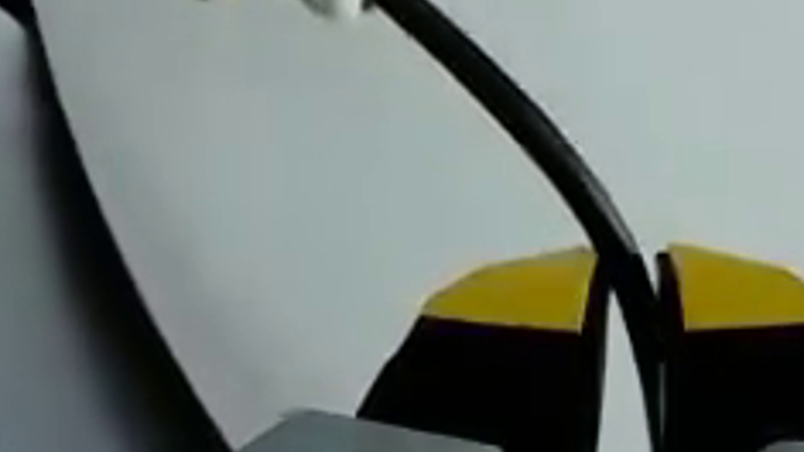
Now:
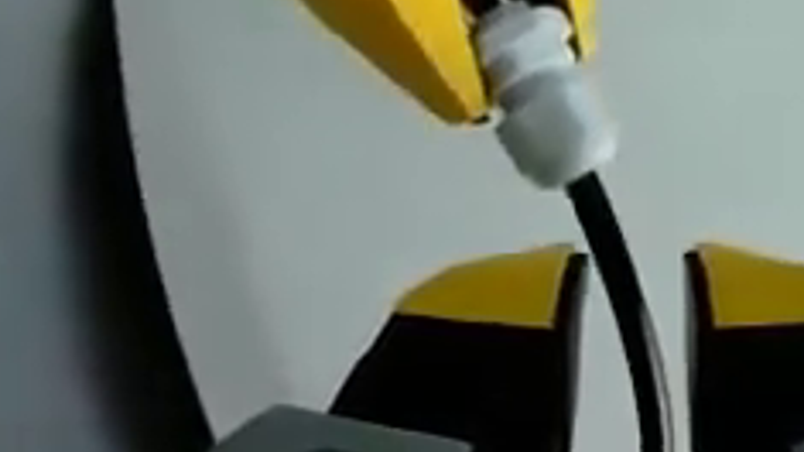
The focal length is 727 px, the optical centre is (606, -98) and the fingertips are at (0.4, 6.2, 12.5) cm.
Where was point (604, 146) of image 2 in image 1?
out of view
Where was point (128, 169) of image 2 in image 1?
[101, 227]
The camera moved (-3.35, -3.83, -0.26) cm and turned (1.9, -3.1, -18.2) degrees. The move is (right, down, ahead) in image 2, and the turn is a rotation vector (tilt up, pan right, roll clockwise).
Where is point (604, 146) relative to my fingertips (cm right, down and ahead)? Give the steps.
Match in image 1: out of view, so can't triangulate
Estimated depth ≈ 11.8 cm
Right of the camera = (x − centre x) × depth / focal length = (604 − 606) × 11.8 / 727 = 0.0 cm
Down from the camera = (y − centre y) × depth / focal length = (146 − (-98)) × 11.8 / 727 = 4.0 cm
Offset = (right, down, depth) − fingertips = (0.0, 4.0, 11.8) − (0.4, 6.2, 12.5) = (-0.4, -2.2, -0.7) cm
Between the fingers? no
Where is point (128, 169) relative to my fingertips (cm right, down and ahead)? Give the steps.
Match in image 1: (101, 227)
Lens distortion: too large to triangulate
Estimated depth ≈ 23.9 cm
Right of the camera ≈ -19.9 cm
Down from the camera ≈ 11.1 cm
Offset = (right, down, depth) − fingertips = (-19.9, 11.1, 23.9) − (0.4, 6.2, 12.5) = (-20.3, 4.9, 11.4) cm
Between the fingers? no
